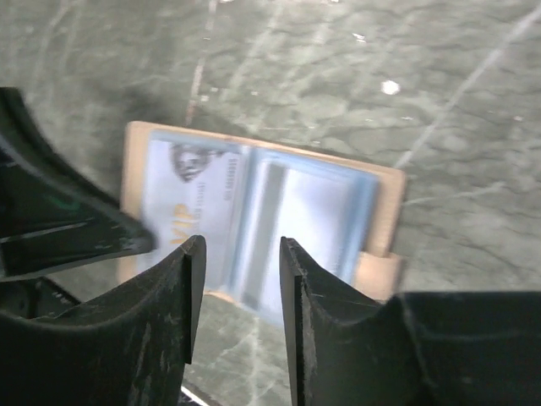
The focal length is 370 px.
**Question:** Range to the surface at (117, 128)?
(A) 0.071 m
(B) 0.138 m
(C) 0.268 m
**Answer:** (C) 0.268 m

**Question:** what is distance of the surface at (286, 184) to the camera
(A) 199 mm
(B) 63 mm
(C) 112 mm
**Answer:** (A) 199 mm

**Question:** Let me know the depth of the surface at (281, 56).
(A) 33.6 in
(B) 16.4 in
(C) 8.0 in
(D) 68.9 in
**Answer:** (C) 8.0 in

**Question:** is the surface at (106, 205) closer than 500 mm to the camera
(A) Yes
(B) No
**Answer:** (A) Yes

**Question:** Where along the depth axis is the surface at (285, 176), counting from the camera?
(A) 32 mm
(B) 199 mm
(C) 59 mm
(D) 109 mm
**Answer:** (B) 199 mm

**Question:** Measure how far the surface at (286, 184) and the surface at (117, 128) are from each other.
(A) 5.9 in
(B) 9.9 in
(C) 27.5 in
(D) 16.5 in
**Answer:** (A) 5.9 in

